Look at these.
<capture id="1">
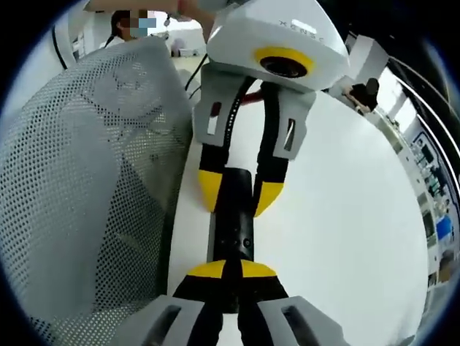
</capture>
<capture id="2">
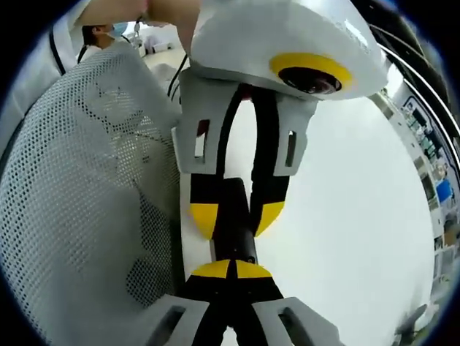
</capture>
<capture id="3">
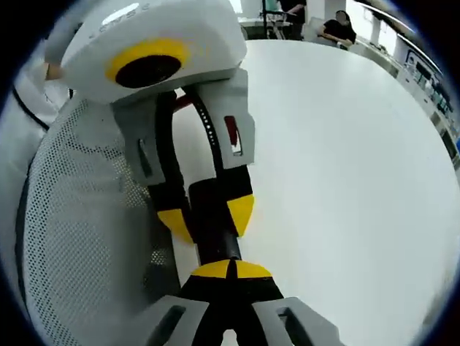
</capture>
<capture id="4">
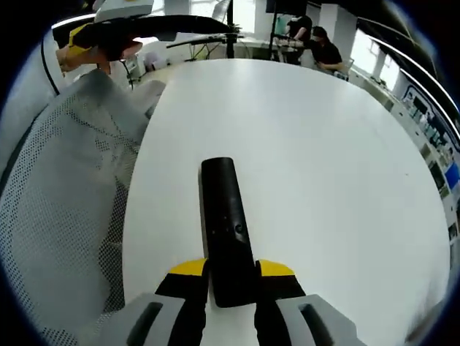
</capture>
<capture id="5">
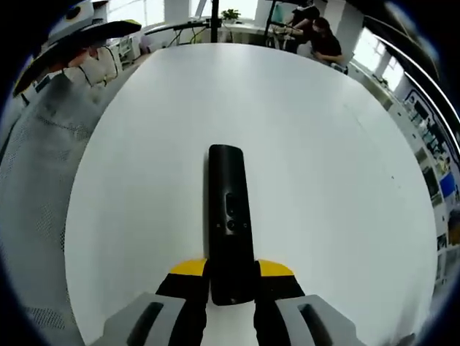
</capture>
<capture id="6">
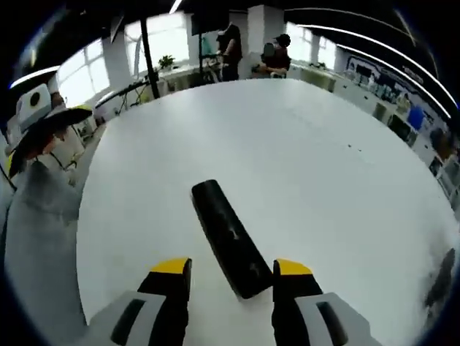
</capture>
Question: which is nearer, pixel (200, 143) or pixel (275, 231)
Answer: pixel (275, 231)

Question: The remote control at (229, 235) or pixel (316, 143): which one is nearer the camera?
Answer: remote control at (229, 235)

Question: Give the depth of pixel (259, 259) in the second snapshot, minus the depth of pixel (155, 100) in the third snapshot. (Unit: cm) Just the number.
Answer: 6.4

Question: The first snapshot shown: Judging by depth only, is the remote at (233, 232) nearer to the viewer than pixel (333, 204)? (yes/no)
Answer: Yes

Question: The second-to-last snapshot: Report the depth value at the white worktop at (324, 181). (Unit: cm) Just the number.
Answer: 17.6

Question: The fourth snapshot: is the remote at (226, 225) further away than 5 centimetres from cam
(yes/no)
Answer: Yes

